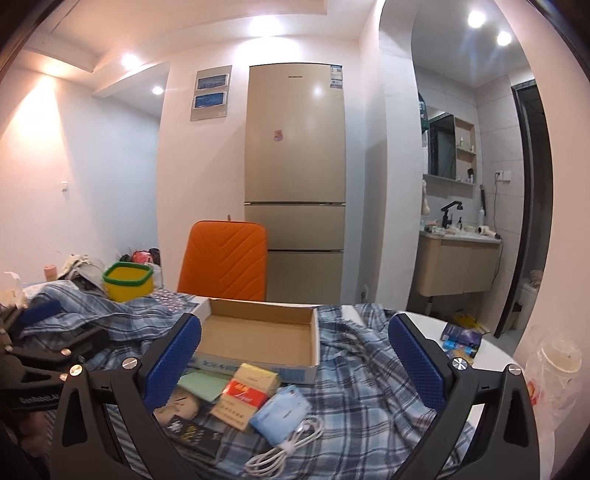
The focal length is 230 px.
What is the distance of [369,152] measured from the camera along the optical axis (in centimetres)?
143.4

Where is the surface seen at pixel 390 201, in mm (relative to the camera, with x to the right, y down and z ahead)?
(536, -265, 1175)

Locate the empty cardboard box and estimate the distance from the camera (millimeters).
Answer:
(258, 332), 425 millimeters

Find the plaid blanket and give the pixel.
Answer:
(369, 377)

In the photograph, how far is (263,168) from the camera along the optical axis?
3.544ft

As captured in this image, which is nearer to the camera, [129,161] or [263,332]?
[263,332]

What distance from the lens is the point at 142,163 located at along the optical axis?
263.8 cm

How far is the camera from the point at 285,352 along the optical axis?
37.2cm

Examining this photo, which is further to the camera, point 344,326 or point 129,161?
point 129,161

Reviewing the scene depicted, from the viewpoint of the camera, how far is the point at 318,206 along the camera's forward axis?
1120 millimetres

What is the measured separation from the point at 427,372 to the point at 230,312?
1.498 ft

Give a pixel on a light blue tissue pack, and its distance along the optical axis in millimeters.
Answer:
[280, 414], 206 millimeters

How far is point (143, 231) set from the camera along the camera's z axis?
2.897 metres

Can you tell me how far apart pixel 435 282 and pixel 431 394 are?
1.495 m

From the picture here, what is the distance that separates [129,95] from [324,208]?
9.571ft

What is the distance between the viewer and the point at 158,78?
160.6 cm

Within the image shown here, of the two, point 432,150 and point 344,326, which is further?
point 432,150

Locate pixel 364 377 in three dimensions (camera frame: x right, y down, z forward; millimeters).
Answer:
(109, 201, 302)

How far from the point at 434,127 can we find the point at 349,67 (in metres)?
0.845

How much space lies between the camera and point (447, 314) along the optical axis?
5.693 ft
